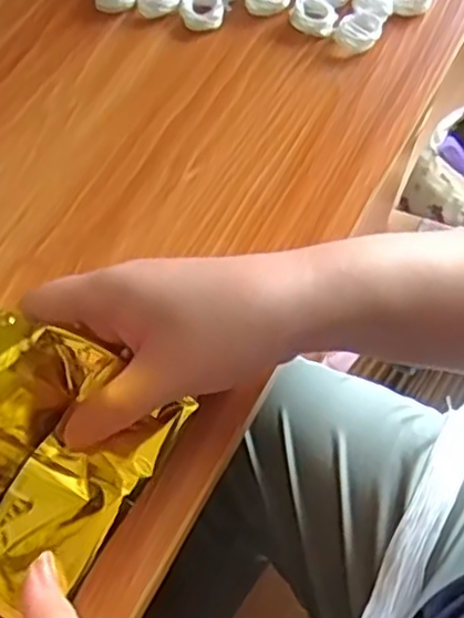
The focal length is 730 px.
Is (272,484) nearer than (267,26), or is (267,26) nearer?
(267,26)

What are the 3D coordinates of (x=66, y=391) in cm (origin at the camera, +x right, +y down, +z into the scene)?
(-7.4, 3.7, 32.6)

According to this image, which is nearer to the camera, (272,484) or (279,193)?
(279,193)

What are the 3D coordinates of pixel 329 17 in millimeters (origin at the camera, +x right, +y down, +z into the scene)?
(63, -188, 480)

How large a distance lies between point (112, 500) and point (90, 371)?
5.8cm

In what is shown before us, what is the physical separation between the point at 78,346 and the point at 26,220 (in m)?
0.120

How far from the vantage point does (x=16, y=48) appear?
47.1cm

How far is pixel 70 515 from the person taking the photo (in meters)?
0.315

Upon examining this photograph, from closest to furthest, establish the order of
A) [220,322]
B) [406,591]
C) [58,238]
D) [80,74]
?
[220,322]
[58,238]
[80,74]
[406,591]

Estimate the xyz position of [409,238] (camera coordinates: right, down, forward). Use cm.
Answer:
(8.1, -3.2, 33.6)

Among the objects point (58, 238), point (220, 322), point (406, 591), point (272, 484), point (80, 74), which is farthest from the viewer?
point (272, 484)

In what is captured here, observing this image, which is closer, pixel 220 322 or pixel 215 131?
pixel 220 322

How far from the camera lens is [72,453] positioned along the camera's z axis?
0.328 m

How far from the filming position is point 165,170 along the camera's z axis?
0.429 m

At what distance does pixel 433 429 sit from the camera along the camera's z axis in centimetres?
59.6

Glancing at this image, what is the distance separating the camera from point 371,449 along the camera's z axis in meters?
0.581

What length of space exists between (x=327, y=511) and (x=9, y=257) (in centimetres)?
32.8

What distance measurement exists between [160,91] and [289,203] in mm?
120

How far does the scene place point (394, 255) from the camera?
0.323 m

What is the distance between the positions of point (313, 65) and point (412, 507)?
32.2 cm

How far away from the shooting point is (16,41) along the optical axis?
474 mm

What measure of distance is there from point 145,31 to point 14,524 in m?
0.324

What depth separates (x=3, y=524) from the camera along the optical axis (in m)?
0.311
